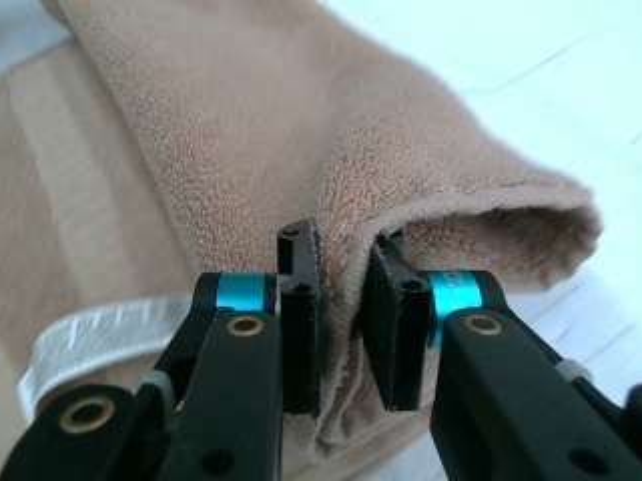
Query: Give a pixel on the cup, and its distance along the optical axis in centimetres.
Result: not found
Query: Which is the far one, the point at (x=163, y=37) or the point at (x=75, y=355)?
Result: the point at (x=163, y=37)
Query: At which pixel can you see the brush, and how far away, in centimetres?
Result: no brush in view
